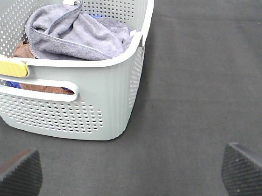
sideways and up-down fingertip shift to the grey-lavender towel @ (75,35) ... Left: 11.7 centimeters, up: 2.8 centimeters
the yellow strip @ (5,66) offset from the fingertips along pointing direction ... 15.4 centimeters
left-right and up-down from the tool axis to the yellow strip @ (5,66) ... Left: 13.5 centimeters, up: 1.7 centimeters
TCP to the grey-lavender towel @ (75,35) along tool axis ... 43.3 centimeters
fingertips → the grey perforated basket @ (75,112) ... 22.4 centimeters
